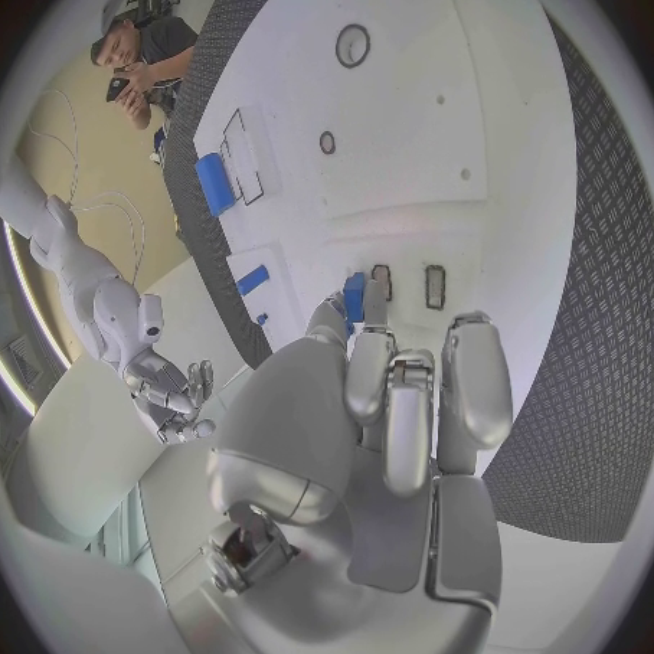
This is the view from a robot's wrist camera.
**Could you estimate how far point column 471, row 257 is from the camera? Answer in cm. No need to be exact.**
roughly 9 cm

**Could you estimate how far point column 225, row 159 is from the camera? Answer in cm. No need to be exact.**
roughly 17 cm

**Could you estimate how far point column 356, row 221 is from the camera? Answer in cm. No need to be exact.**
roughly 12 cm

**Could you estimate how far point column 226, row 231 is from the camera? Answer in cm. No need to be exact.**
roughly 27 cm

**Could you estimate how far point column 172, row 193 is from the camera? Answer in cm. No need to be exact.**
roughly 39 cm

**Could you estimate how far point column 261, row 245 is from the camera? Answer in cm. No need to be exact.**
roughly 22 cm

